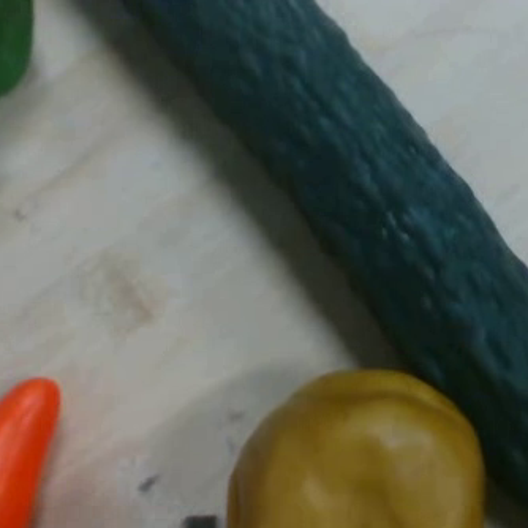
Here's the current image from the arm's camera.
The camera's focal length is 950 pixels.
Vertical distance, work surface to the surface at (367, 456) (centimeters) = 5
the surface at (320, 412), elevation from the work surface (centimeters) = 4
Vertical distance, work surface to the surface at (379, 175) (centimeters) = 4
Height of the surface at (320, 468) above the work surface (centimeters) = 5
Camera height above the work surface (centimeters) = 24
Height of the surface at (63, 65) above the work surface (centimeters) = 0
